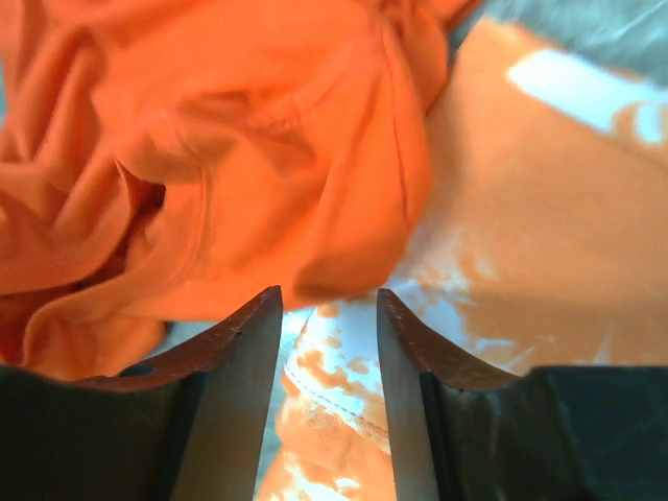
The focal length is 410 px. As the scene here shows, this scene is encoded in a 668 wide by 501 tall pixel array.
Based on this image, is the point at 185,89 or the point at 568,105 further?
the point at 185,89

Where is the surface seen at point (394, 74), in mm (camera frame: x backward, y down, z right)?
(-127, -54, 16)

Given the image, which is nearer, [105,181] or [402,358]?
[402,358]

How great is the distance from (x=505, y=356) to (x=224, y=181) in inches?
4.99

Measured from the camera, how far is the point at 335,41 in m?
0.136

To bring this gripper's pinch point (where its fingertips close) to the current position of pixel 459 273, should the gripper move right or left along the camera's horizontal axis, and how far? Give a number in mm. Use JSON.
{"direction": "right", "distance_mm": 50}

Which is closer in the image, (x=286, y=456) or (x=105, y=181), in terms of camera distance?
(x=286, y=456)

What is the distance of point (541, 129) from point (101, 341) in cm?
27.1

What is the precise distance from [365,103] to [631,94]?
0.079m

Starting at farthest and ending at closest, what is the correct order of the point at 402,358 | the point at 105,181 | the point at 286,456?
the point at 105,181
the point at 286,456
the point at 402,358

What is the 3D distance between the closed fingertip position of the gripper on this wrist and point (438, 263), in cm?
4.4

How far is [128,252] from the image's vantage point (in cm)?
23.4

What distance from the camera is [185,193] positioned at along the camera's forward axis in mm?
168

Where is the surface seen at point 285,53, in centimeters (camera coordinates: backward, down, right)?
(-14.7, -7.0, -2.1)

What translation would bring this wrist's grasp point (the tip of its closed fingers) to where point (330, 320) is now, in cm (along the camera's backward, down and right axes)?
(-2.2, 1.2, 0.0)

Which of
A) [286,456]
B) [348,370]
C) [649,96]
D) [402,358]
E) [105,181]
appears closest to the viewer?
[402,358]

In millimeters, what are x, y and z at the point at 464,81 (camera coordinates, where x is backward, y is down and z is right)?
(-144, -59, 43)

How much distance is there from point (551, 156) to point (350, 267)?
77 mm

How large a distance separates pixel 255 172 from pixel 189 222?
0.047 m

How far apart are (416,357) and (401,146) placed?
7.1 centimetres

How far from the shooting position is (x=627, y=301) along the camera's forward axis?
0.136 m

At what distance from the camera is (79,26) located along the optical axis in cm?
21.0

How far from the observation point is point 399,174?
0.132 m

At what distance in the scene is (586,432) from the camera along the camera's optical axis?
30 mm

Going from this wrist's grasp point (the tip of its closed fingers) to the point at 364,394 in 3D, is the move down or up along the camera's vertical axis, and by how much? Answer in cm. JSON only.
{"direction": "down", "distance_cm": 4.2}

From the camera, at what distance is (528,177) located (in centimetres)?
13.8

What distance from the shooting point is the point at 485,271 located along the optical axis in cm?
15.1
